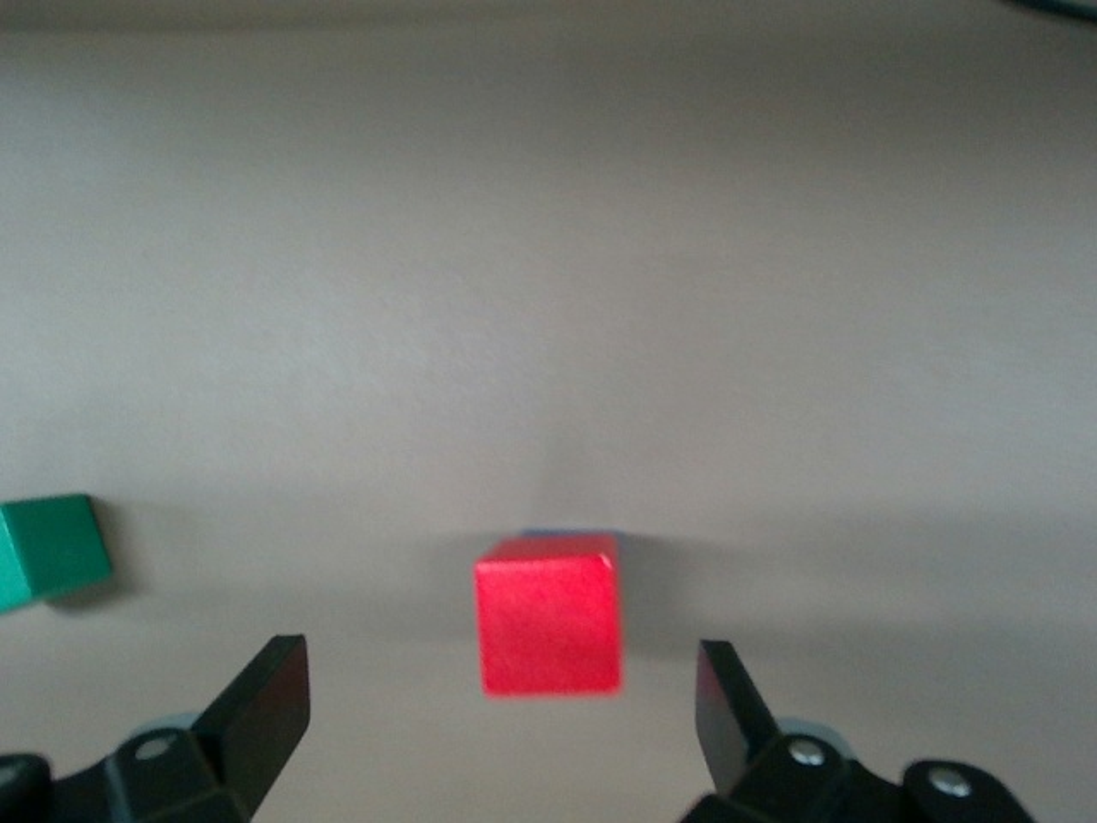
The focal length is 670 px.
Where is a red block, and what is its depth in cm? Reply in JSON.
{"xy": [551, 614], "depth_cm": 24.8}
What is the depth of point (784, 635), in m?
0.318
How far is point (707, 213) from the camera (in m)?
0.328
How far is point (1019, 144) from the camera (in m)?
0.309
